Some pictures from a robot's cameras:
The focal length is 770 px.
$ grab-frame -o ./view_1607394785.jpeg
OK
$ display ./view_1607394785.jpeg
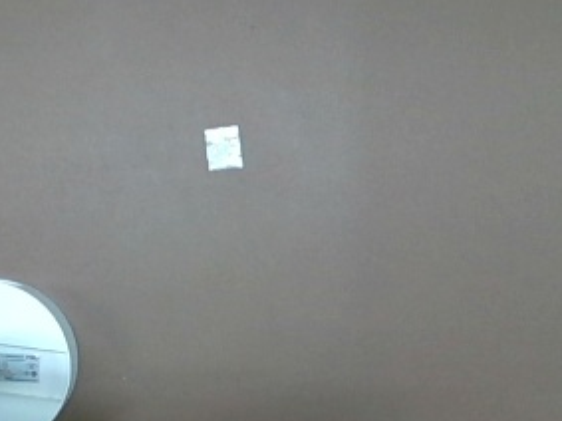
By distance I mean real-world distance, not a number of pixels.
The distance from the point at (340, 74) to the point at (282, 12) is 59 millimeters.
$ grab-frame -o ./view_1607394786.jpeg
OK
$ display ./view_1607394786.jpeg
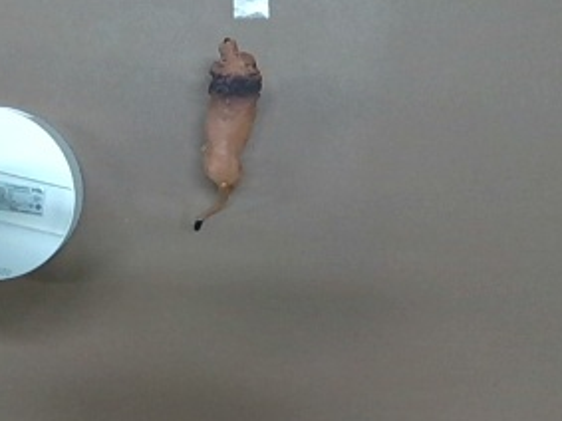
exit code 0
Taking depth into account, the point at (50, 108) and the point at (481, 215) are 317 millimeters apart.
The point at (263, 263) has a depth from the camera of 564 millimeters.
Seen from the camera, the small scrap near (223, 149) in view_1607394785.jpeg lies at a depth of 549 millimeters.
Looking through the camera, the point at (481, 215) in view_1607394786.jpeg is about 577 millimeters away.
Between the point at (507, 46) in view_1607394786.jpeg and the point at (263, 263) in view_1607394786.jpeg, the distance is 225 millimeters.
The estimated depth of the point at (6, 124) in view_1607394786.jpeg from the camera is 499 millimeters.
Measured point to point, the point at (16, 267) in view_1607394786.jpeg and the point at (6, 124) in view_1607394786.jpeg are 97 millimeters apart.
